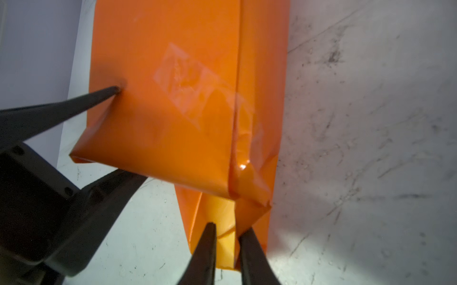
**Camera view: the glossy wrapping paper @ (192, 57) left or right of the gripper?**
Should be left.

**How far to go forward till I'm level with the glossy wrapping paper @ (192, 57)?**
That'd be 14mm.

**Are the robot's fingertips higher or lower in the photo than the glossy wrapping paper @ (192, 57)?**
In the photo, the robot's fingertips appear lower than the glossy wrapping paper @ (192, 57).

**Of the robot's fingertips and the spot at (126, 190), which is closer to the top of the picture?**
The spot at (126, 190) is nearer the top of the picture than the robot's fingertips.

